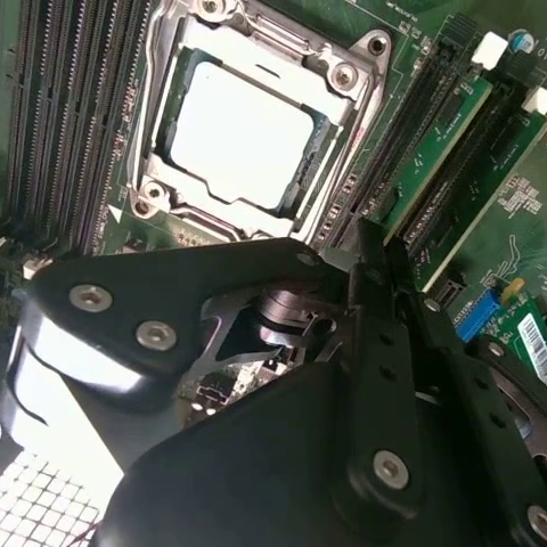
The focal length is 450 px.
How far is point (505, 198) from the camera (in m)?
0.17
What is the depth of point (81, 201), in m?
0.18
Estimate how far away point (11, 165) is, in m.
0.18
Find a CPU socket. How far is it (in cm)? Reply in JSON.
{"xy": [259, 111], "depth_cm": 15.2}
